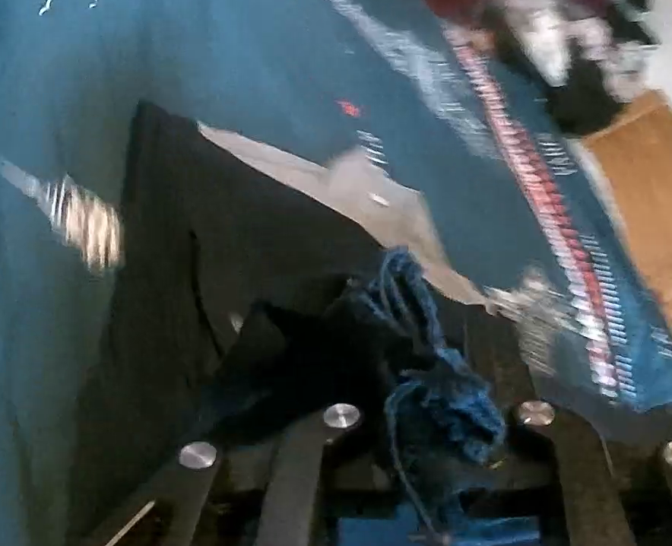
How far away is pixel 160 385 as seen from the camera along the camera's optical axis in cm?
25.1

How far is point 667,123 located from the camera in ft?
4.203

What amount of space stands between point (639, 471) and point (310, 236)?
13.47 inches

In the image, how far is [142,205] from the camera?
0.962ft

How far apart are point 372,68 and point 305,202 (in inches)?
14.62

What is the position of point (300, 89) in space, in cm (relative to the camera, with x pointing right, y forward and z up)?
(-4.6, 49.8, 20.4)

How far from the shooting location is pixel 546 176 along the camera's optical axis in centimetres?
103.3

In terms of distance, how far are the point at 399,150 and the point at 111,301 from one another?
45.3 cm

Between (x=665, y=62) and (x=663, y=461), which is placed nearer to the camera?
(x=663, y=461)

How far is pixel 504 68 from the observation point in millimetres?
1325

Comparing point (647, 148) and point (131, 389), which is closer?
point (131, 389)

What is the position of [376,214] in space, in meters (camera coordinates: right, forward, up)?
(0.043, 0.488, 0.062)

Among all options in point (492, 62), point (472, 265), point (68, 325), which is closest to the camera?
point (68, 325)

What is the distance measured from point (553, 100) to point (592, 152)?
0.846 ft

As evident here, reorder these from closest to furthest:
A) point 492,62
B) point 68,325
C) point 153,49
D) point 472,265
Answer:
1. point 68,325
2. point 153,49
3. point 472,265
4. point 492,62

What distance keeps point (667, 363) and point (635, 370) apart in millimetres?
85

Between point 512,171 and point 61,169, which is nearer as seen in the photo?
point 61,169

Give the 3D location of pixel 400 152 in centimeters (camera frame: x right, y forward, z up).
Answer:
(8.5, 60.8, 16.2)

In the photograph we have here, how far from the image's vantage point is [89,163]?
0.273m

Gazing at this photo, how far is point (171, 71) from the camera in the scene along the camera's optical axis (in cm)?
36.0

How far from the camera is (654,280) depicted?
1.168 metres

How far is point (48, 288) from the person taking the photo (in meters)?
0.225

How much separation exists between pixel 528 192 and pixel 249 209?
0.724 meters
